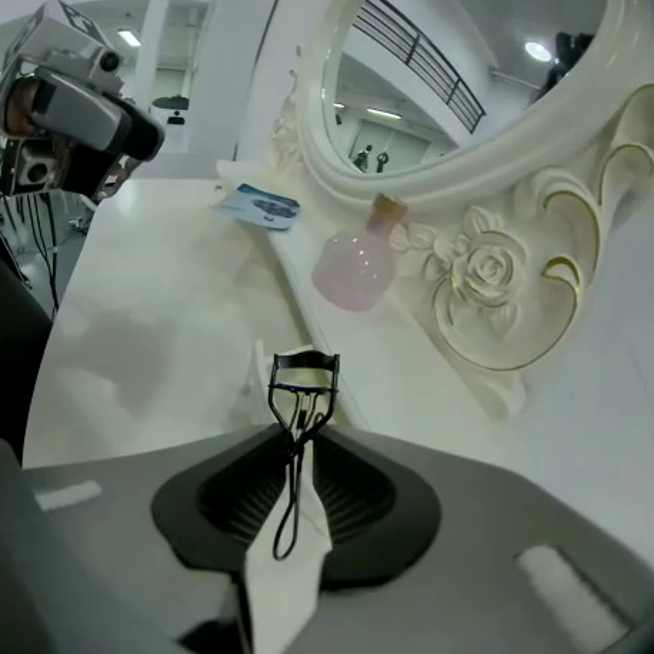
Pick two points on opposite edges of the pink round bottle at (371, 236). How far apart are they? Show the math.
Actual size: about 10.6 cm
Endpoints: (337, 305), (391, 198)
Size in the image = sqrt((391 - 337)^2 + (305 - 198)^2) = 120 px
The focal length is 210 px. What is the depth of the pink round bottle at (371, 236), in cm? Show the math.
Depth = focal length * actual size / size in the image = 210 * 10.6 / 120 = 18.6 cm
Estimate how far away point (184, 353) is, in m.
0.221
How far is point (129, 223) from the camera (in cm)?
34.1
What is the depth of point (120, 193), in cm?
41.1
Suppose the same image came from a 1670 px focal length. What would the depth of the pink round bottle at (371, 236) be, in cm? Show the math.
Depth = focal length * actual size / size in the image = 1670 * 10.6 / 120 = 147.5 cm
